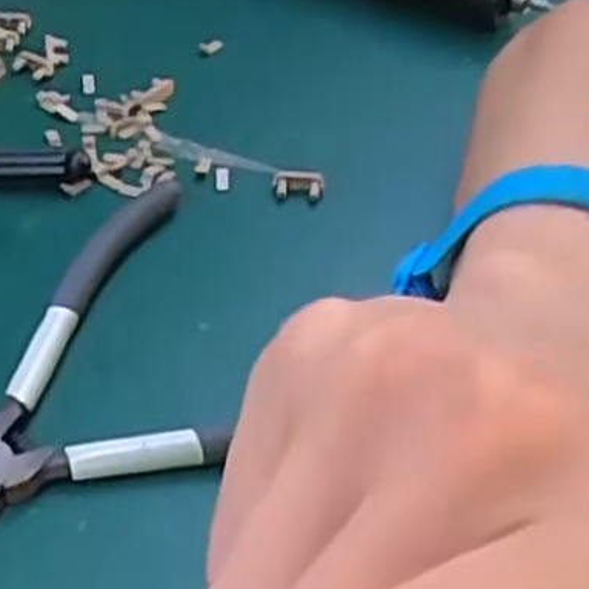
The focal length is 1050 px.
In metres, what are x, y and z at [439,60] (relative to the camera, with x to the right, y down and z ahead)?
(0.065, -0.105, 0.468)

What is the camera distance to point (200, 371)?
33.8cm

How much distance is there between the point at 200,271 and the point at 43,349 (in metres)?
0.067

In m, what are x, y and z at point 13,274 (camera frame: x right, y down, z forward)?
(-0.097, -0.007, 0.357)

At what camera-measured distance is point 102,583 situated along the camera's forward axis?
11.13 inches

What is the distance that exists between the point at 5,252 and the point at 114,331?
56 millimetres

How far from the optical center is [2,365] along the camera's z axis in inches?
12.93

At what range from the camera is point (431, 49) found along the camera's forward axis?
470mm

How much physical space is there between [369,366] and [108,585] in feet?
0.542

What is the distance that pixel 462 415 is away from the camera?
132 mm

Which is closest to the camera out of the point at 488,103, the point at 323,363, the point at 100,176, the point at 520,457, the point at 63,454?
the point at 520,457

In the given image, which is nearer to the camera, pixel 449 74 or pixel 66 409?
pixel 66 409

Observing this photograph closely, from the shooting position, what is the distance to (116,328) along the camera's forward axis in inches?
13.42

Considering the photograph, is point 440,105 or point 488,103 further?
point 440,105

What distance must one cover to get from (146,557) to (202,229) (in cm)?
12.9

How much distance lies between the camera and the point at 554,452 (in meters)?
0.131

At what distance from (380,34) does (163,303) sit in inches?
7.24

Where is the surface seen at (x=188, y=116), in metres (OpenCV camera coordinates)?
(-0.044, -0.074, 0.429)

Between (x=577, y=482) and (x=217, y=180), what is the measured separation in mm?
281

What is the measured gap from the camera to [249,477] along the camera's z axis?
15.4cm

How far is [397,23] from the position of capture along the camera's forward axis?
1.544 ft

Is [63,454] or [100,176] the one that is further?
[100,176]

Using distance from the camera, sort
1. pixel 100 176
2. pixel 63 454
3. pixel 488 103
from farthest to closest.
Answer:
pixel 100 176 → pixel 488 103 → pixel 63 454
